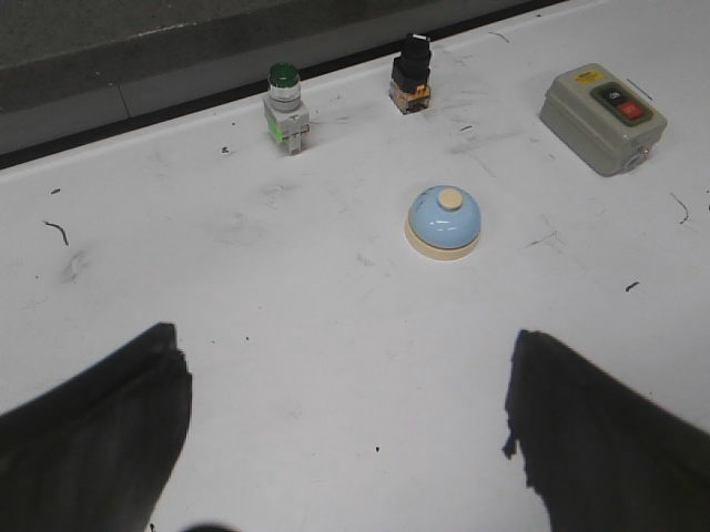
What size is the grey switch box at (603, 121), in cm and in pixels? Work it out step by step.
Real span ≈ 10.9 cm
Edge pixels: (553, 80), (646, 157)
Span in pixels = sqrt((646 - 553)^2 + (157 - 80)^2) = 121 px
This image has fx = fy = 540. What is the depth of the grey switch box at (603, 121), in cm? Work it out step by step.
Depth = focal length * real span / span in pixels = 540 * 10.9 / 121 = 48.6 cm
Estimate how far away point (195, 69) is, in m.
0.501
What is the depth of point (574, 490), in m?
0.086
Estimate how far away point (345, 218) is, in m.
0.464
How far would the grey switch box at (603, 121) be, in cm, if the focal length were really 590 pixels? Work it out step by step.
Depth = focal length * real span / span in pixels = 590 * 10.9 / 121 = 53.1 cm
